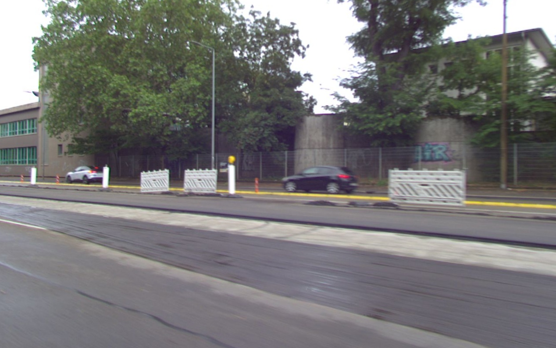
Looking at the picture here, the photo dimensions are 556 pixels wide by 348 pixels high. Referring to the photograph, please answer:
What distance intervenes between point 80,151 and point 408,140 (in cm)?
3488

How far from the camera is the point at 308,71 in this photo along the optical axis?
37.4 metres

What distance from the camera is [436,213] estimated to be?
1077 centimetres

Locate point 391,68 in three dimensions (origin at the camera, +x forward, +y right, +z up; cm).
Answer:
(3066, 789, 715)

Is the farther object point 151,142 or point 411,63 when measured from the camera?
point 151,142

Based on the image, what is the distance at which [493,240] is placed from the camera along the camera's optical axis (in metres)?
7.92

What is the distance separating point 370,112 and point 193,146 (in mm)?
17920

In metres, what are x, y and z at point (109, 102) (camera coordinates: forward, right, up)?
(35.13, -13.89, 5.66)

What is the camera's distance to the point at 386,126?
89.2ft

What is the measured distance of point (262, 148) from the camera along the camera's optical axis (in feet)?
115

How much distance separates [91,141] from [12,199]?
1012 inches

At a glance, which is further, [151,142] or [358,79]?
[151,142]

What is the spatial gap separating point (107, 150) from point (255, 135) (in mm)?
26305

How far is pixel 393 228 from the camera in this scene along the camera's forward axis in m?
9.10

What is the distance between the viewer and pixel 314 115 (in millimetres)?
32455

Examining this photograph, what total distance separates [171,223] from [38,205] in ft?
29.4

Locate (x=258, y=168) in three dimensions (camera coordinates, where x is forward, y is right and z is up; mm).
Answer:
(39454, -1743, 522)

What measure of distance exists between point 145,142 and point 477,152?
96.3 ft

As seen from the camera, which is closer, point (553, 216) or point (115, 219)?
point (553, 216)

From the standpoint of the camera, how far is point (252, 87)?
3713 cm

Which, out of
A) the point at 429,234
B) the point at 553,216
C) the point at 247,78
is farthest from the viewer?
the point at 247,78

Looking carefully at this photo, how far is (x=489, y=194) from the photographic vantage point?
21.3 m

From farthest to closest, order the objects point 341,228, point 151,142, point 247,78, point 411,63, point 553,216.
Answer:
point 151,142 > point 247,78 > point 411,63 > point 553,216 > point 341,228
